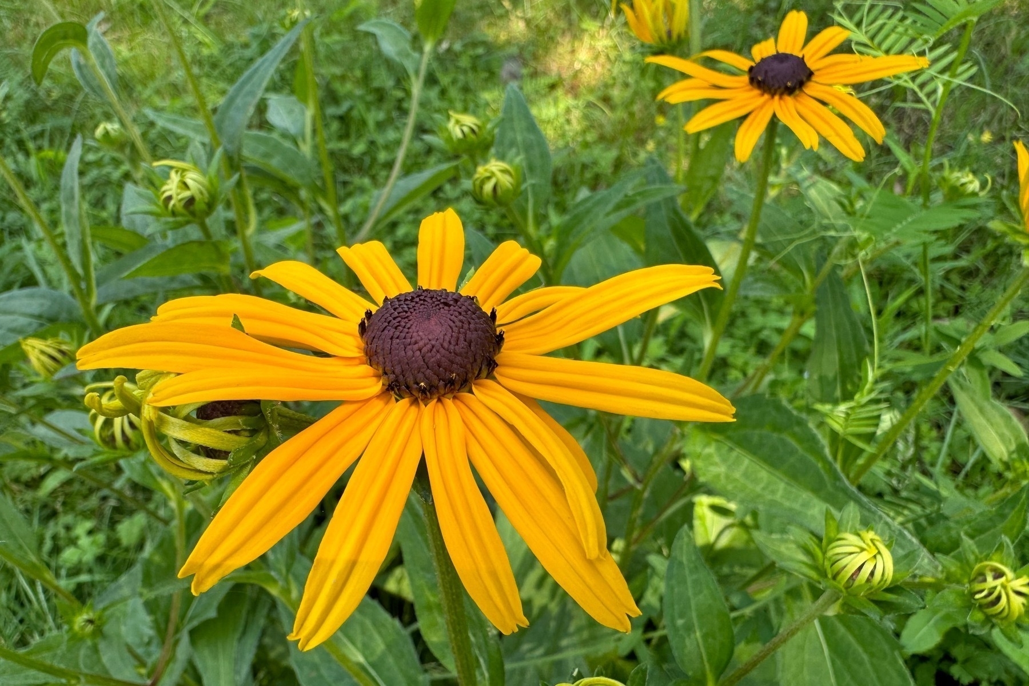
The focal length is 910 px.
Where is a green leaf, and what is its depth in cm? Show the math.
Pixel: (524, 152)
Opposite edges: (509, 84), (539, 214)
Size in the image = √((539 - 509)² + (214 - 84)²) = 133 px
Physical size ≈ 3.1 cm
Depth = focal length × physical size / size in the image = 910 × 3.1 / 133 = 21.2 cm
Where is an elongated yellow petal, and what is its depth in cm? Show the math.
Pixel: (361, 527)
Opposite edges: (306, 649), (415, 400)
Size in the image = √((415 - 306)² + (649 - 400)²) = 272 px
Physical size ≈ 3.6 cm
Depth = focal length × physical size / size in the image = 910 × 3.6 / 272 = 12.0 cm
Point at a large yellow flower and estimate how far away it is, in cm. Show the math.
Pixel: (418, 410)
Opposite edges: (78, 364), (726, 421)
Size in the image = √((726 - 78)² + (421 - 364)²) = 651 px
Physical size ≈ 9.3 cm
Depth = focal length × physical size / size in the image = 910 × 9.3 / 651 = 13.0 cm
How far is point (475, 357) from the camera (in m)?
0.136
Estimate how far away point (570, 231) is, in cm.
19.9
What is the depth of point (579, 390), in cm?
13.4
